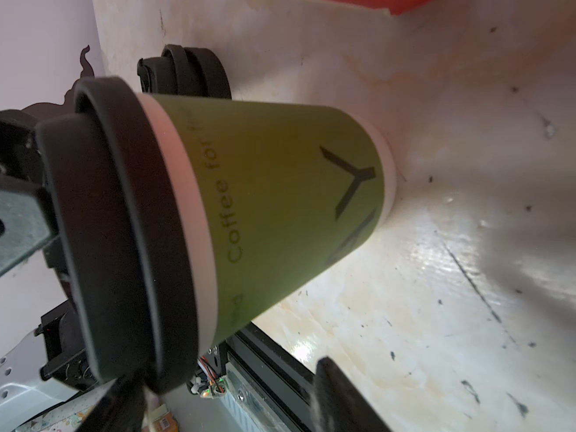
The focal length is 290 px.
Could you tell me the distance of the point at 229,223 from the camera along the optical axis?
72 mm

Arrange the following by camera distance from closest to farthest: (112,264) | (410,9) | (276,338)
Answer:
1. (112,264)
2. (410,9)
3. (276,338)

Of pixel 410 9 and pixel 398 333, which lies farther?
pixel 398 333

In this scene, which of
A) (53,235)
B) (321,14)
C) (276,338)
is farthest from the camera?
(276,338)

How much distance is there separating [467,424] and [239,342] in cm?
18.6

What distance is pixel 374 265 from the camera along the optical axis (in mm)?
152

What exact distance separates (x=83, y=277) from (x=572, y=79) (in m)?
0.131

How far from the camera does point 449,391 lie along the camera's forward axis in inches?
5.54

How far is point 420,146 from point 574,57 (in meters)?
0.042

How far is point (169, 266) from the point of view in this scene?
62 millimetres

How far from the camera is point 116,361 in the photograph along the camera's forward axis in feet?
0.211

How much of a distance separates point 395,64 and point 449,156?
0.127 ft

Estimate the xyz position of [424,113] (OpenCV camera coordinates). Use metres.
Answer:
(0.049, -0.036, 0.121)

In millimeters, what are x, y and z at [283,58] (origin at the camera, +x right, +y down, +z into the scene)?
(-3, -81, 163)

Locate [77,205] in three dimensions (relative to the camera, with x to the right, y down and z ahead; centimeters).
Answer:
(-4.6, -0.2, 5.7)

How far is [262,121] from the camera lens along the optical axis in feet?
0.296

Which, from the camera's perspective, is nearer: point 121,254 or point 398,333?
point 121,254

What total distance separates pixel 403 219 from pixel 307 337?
10.6 centimetres

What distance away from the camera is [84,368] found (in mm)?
249

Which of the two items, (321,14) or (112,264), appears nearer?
(112,264)

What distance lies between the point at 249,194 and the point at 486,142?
8.3 cm

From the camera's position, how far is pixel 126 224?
0.061m

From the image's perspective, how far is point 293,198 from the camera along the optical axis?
0.087 metres
